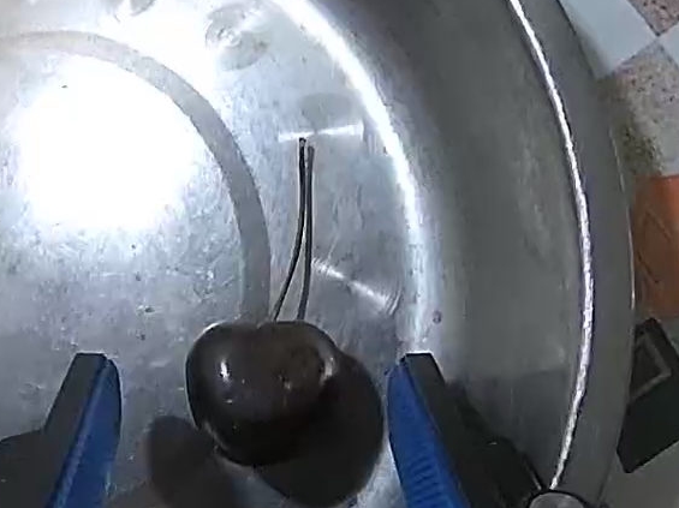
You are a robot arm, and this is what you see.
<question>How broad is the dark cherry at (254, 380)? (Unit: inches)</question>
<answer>Around 0.9 inches across.</answer>
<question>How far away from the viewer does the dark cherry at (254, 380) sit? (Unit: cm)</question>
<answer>The depth is 11.9 centimetres.</answer>
